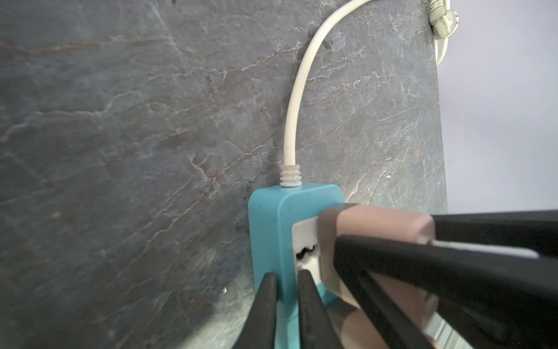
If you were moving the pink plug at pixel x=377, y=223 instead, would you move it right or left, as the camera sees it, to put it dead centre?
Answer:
Left
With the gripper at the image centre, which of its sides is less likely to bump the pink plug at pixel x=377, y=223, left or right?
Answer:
Left
